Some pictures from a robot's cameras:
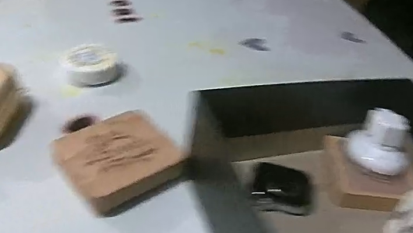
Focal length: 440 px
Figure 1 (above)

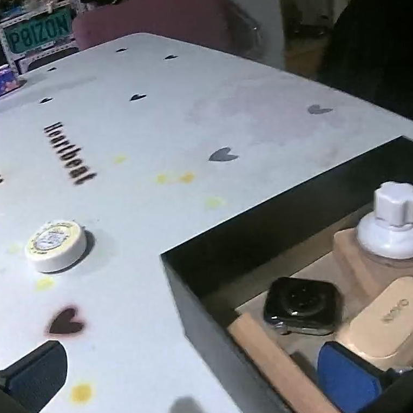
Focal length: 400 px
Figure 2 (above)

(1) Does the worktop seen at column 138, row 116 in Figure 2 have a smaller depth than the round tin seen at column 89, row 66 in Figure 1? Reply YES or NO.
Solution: NO
